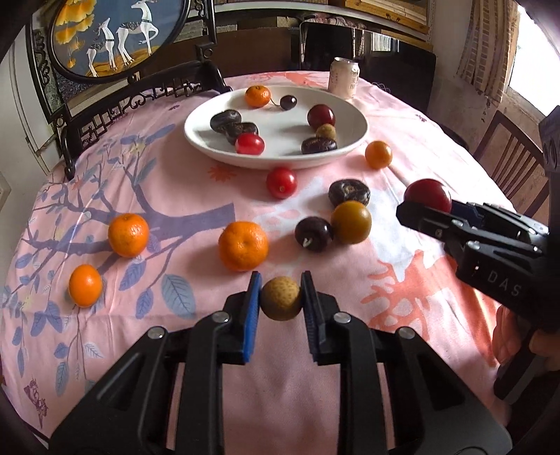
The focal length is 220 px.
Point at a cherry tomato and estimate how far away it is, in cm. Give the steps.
Pixel: (281, 182)
Opposite edges: (277, 168), (285, 198)
Size in pixels = sqrt((285 - 277)^2 + (198 - 168)^2) = 31 px
True size: about 3.0 cm
Depth = focal length * true size / size in pixels = 220 * 3.0 / 31 = 21.3 cm
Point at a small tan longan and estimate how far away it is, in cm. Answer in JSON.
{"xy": [281, 299], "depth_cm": 9.9}
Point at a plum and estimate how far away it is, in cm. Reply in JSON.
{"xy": [321, 116], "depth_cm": 26.1}
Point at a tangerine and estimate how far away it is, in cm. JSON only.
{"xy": [257, 96], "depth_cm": 31.8}
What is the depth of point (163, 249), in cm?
17.6
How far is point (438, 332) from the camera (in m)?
0.127
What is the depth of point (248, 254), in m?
0.150
